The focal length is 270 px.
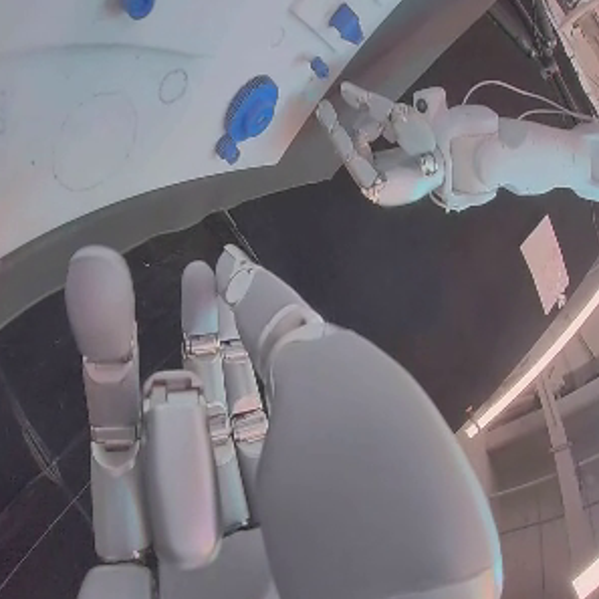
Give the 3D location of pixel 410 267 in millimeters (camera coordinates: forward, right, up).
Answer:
(1006, 421, 108)

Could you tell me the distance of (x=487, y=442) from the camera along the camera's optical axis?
2.408 meters

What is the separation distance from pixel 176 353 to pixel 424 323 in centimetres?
89.1

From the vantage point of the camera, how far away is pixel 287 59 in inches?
9.54

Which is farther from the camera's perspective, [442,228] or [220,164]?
[442,228]

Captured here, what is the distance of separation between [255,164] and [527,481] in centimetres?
293.3

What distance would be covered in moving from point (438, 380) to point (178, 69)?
1.139m

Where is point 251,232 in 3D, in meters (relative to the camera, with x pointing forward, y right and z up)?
(1.010, -0.178, 0.200)

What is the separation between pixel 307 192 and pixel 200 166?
768mm

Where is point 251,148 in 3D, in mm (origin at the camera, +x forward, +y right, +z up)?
(335, -60, 156)

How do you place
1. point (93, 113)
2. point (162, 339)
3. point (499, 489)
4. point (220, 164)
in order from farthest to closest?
1. point (499, 489)
2. point (162, 339)
3. point (220, 164)
4. point (93, 113)

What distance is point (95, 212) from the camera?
19.2cm

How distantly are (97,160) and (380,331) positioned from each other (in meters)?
0.995

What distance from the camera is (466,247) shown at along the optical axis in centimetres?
97.8

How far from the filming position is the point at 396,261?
3.308 ft

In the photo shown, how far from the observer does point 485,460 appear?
228.9 cm

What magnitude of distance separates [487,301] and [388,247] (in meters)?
0.461

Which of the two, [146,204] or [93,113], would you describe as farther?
[146,204]

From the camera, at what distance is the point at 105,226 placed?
0.215m

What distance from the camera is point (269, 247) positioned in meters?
1.035

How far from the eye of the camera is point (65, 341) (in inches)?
19.56

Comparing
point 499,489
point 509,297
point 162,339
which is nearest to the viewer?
point 162,339

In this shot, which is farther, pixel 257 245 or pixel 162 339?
pixel 257 245
